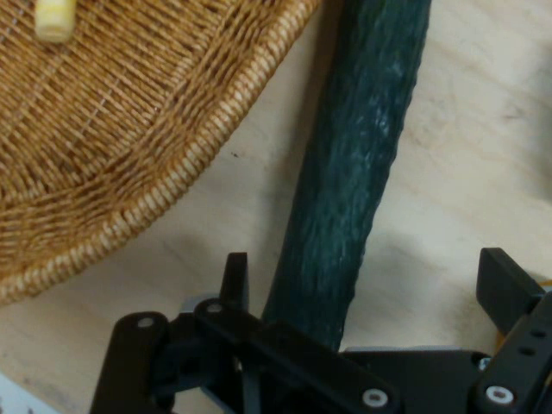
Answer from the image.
camera range to the cucumber at (359, 172) (cm): 21
the surface at (53, 47) camera range (cm): 25
camera depth of the surface at (379, 103) (cm): 21
measured depth of the surface at (351, 135) (cm): 21
lens-to-surface at (129, 356) distance (cm): 11
depth of the surface at (461, 369) (cm): 11
